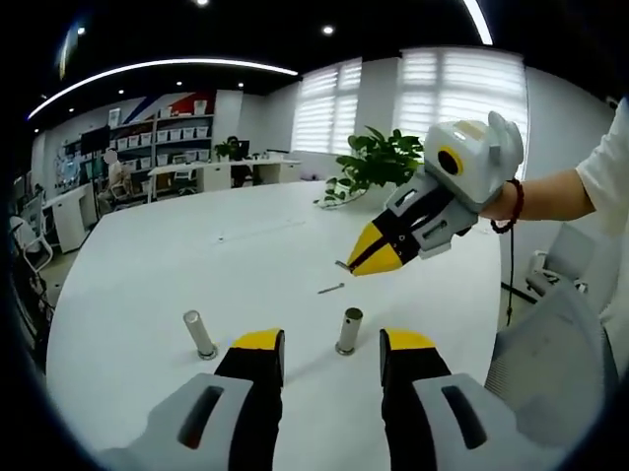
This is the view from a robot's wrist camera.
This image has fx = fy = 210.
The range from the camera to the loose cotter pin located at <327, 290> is 0.343m.
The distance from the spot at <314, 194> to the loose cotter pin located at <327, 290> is 0.746m.
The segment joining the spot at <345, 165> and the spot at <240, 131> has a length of 5.120m.
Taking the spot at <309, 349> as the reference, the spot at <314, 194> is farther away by 0.799m.
